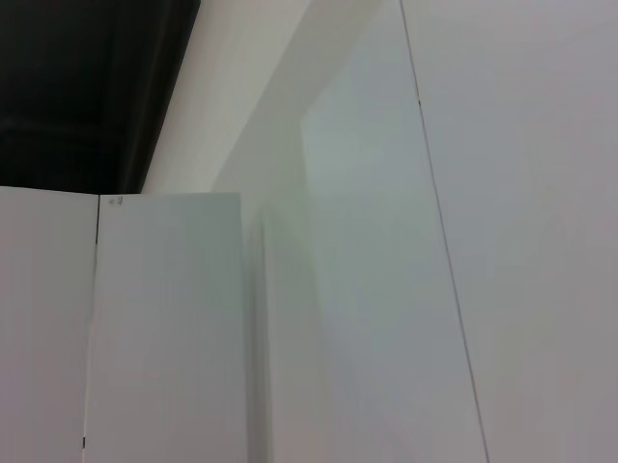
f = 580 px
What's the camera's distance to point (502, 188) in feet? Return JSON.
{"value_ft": 2.1}
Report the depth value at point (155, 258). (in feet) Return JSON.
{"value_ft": 4.9}
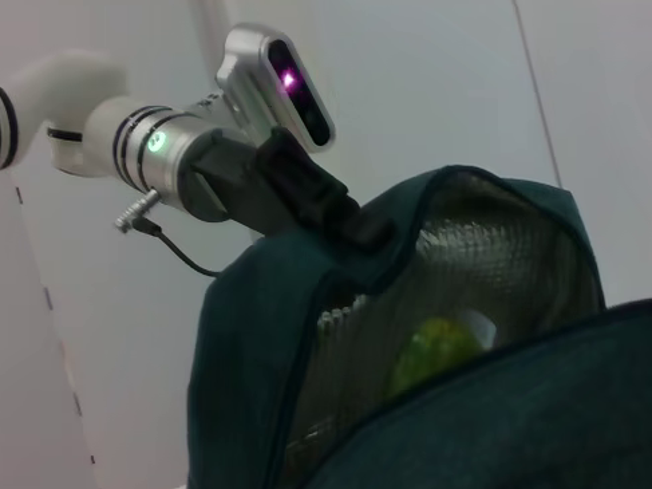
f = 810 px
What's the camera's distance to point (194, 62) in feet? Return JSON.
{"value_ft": 4.8}
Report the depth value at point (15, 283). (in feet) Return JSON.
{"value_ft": 4.7}
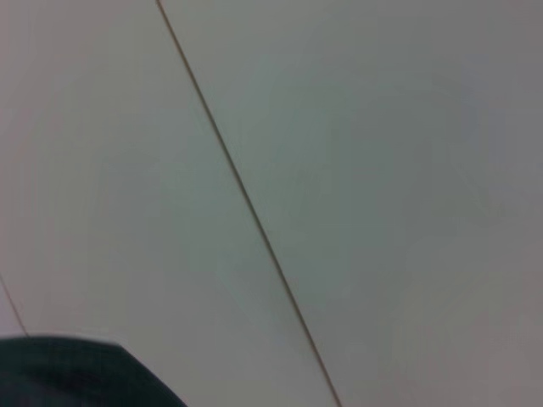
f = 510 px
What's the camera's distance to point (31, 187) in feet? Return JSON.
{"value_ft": 1.8}
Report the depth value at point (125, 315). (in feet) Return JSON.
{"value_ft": 1.8}
